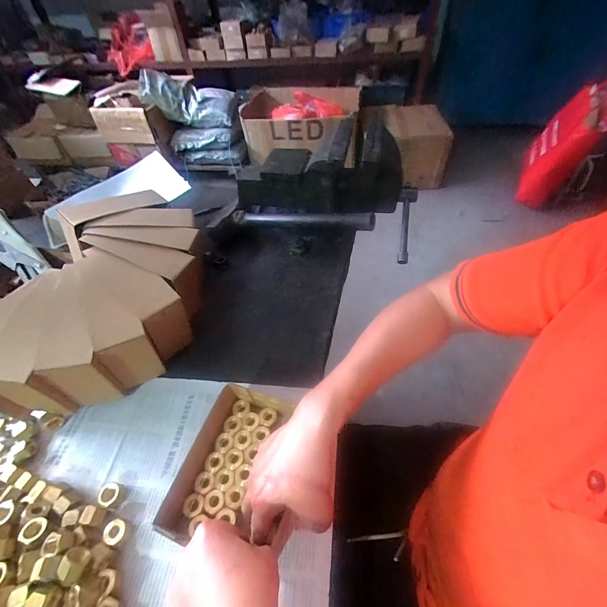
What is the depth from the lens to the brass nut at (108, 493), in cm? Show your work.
Edge pixels: (109, 482), (108, 507)
Actual size across the line of sight ≈ 2.8 cm
Apparent size = sqrt((109 - 108)^2 + (507 - 482)^2) = 25 px
Focal length ≈ 310 px
Depth = focal length * actual size / apparent size = 310 * 2.8 / 25 = 34.7 cm
